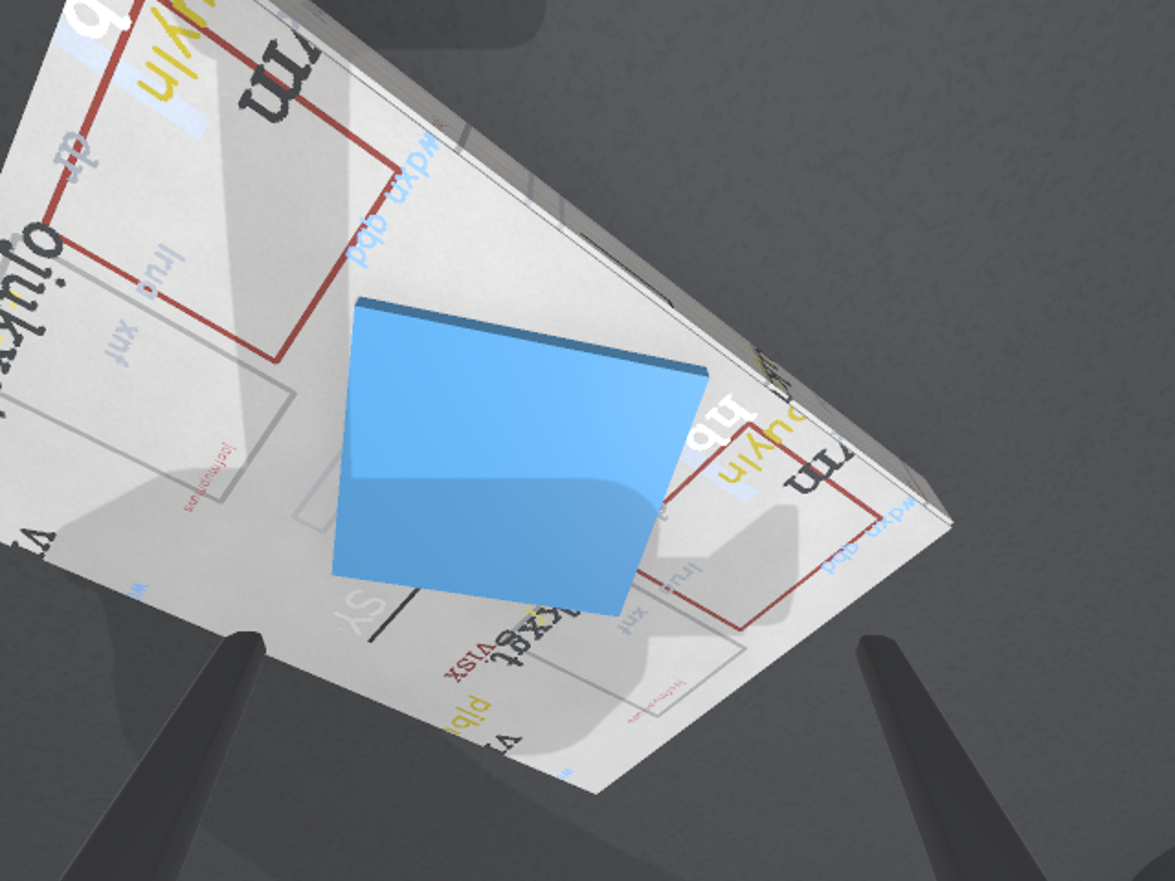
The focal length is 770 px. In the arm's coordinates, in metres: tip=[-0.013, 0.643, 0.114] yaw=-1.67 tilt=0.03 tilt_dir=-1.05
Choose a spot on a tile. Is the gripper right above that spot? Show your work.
Tile: at (503, 457)
Going straight down, the gripper lands at: (561, 505)
Offset right in the picture ≈ -0.011 m
Offset up in the picture ≈ 0.012 m
Picture right, in the arm's axes = (cos(yaw), sin(yaw)) = (cos(-1.67), sin(-1.67)) = (-0.099, -0.995)
Picture up, in the arm's axes = (-sin(yaw), cos(yaw)) = (0.995, -0.099)
Move = offset right · picture right + offset up · picture up = -0.011 · (-0.099, -0.995) + 0.012 · (0.995, -0.099) = (0.013, 0.010) m
Goal = tip + move = (-0.013, 0.643) + (0.013, 0.010) = (0.000, 0.653) m
Length of the move = √(0.013² + 0.010²) = 0.016 m
Lined up (within 0.02 m)? 0.016 < 0.02, so yes
